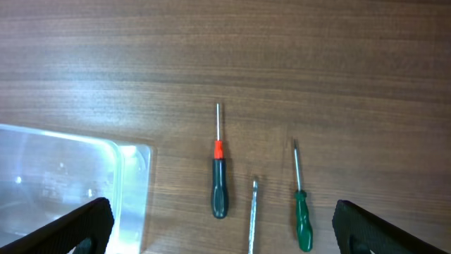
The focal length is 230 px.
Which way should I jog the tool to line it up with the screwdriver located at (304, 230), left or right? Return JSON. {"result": "right"}
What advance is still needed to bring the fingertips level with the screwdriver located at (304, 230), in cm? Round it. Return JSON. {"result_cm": 13}
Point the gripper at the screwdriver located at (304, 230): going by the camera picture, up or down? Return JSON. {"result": "down"}
